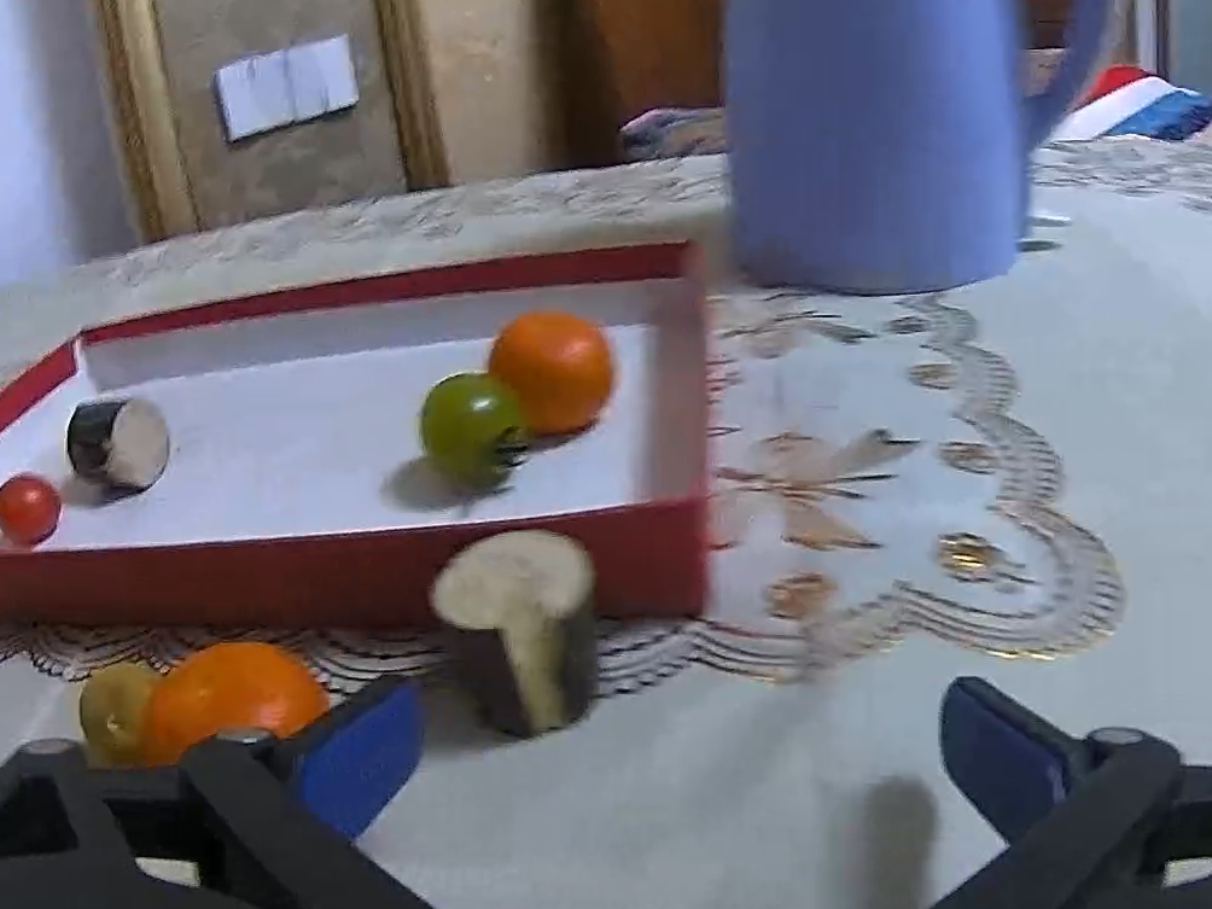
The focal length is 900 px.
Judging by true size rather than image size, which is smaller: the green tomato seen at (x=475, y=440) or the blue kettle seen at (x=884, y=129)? the green tomato
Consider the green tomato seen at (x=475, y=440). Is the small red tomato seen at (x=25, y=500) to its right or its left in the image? left
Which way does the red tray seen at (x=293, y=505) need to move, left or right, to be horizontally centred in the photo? right
